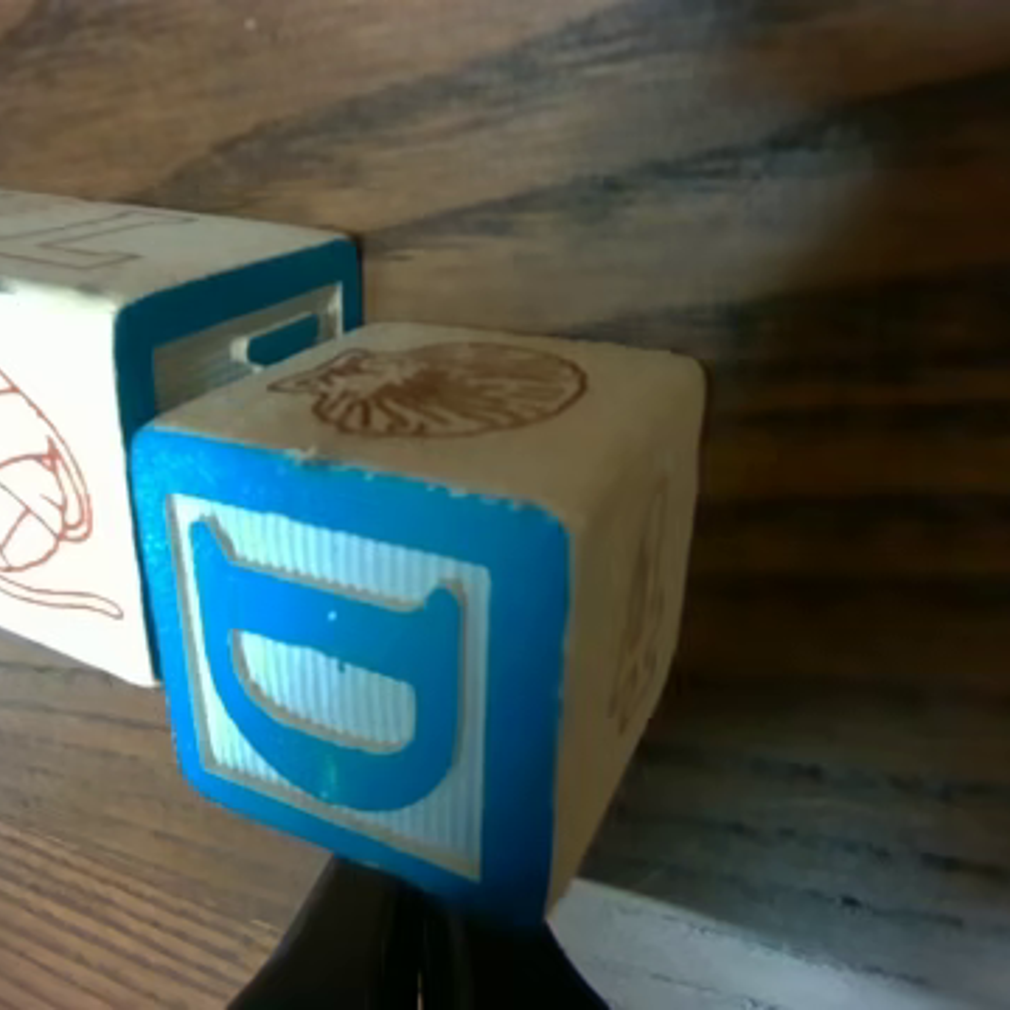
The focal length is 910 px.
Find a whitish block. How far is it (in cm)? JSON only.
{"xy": [413, 500], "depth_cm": 4.9}
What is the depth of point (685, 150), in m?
0.064
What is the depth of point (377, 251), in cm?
7.9
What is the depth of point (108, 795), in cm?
13.4
